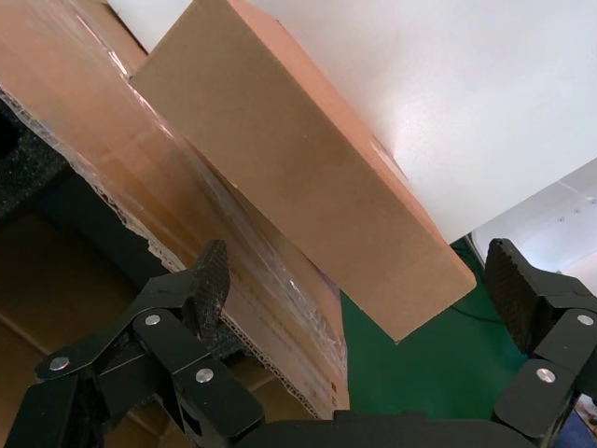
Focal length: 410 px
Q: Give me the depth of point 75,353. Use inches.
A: Roughly 3.9 inches.
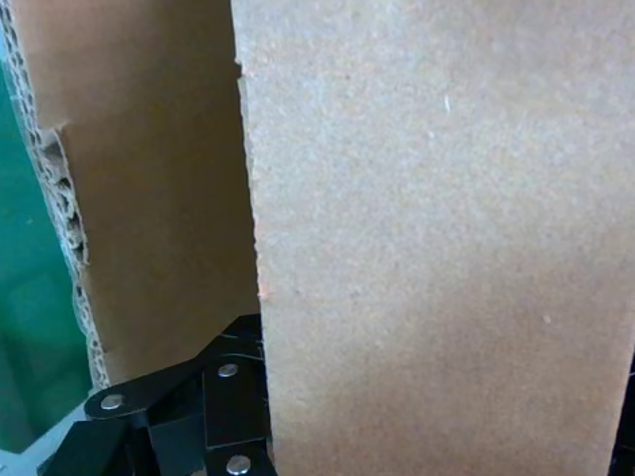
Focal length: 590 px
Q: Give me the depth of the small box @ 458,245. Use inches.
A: Roughly 3.2 inches.
